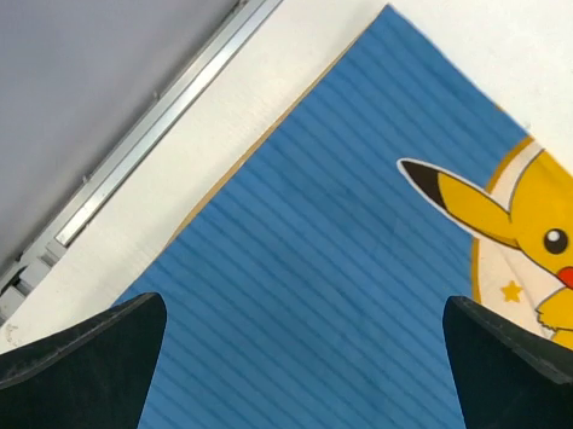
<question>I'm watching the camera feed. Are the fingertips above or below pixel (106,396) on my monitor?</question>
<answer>above</answer>
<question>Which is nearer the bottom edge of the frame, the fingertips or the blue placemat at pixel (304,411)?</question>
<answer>the blue placemat at pixel (304,411)</answer>
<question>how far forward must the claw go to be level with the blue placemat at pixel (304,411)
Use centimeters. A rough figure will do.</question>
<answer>approximately 4 cm</answer>
